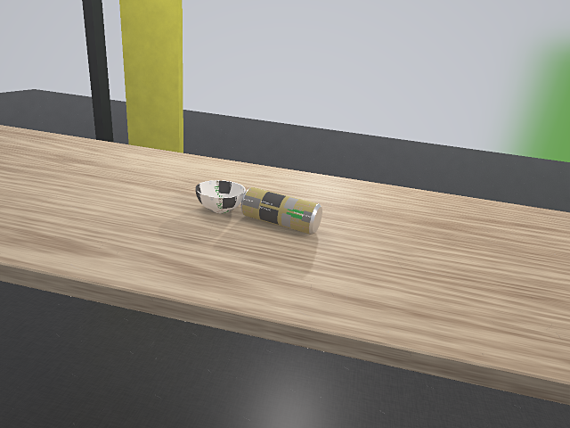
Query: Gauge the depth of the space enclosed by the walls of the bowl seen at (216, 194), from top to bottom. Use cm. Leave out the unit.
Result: 3.7
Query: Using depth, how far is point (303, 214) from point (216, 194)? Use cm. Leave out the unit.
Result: 19.6
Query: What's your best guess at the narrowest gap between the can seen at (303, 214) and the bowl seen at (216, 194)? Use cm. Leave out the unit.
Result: 0.7
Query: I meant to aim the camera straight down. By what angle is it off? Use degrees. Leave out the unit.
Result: 66
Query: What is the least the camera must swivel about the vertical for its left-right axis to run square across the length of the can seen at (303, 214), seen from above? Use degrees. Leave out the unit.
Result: 68
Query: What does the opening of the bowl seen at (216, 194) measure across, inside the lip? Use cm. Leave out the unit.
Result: 8.5
